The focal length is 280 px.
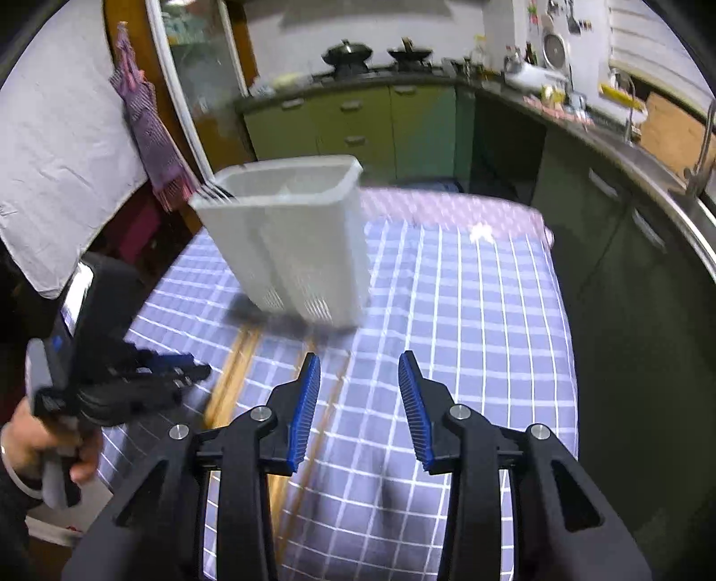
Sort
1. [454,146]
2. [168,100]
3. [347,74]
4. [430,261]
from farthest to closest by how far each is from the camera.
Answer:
1. [454,146]
2. [347,74]
3. [168,100]
4. [430,261]

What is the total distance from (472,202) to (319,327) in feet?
1.05

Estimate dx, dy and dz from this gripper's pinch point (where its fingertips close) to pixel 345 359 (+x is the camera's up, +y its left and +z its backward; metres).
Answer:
(-0.027, 0.012, -0.138)

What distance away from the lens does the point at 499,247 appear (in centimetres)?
33.9

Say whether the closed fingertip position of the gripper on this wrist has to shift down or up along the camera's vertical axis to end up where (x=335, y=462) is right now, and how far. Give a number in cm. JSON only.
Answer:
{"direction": "down", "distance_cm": 10.6}

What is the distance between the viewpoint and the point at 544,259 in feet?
1.03

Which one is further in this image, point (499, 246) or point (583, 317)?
point (583, 317)

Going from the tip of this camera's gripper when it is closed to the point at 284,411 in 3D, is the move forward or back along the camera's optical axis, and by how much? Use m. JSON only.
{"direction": "back", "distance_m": 0.049}

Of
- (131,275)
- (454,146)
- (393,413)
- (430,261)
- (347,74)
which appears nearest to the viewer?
(131,275)

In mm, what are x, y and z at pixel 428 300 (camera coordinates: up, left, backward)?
(-5, -81, -300)

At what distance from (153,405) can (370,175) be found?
1.82 meters

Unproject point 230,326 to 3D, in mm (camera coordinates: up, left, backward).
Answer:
(-38, 154, -313)

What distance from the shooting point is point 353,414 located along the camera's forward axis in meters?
0.23

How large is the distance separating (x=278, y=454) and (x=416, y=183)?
1.93 meters

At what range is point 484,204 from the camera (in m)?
0.41

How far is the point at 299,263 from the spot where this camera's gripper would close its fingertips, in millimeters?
123

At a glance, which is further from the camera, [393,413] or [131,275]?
[393,413]

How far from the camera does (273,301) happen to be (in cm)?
29.3

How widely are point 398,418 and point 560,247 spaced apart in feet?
2.76

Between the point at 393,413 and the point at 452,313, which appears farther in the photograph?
the point at 452,313

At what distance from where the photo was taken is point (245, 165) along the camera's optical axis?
1.45m

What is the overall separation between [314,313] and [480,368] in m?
0.18

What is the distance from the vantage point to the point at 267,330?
30.3 cm

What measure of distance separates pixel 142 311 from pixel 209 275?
144mm

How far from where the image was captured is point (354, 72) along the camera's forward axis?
130.6 cm

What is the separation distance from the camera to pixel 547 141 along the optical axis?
62.7 centimetres

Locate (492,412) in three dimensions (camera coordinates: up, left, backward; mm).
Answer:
(-106, -122, -210)
